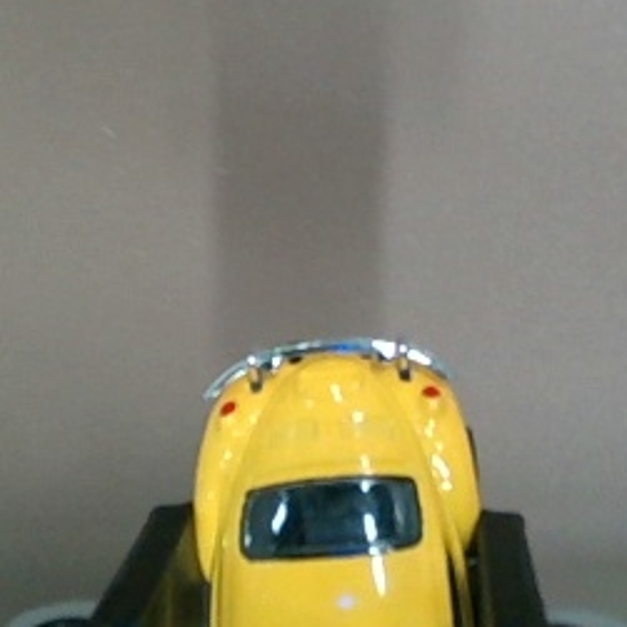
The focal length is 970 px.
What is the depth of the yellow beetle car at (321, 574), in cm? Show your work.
True size: about 3.9 cm
Edges: (206, 576), (466, 573)
Size in pixels = sqrt((466 - 206)^2 + (576 - 573)^2) = 260 px
Depth = focal length * true size / size in pixels = 970 * 3.9 / 260 = 14.6 cm
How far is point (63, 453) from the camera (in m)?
0.30
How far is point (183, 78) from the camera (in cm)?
29.0
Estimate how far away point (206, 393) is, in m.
0.30
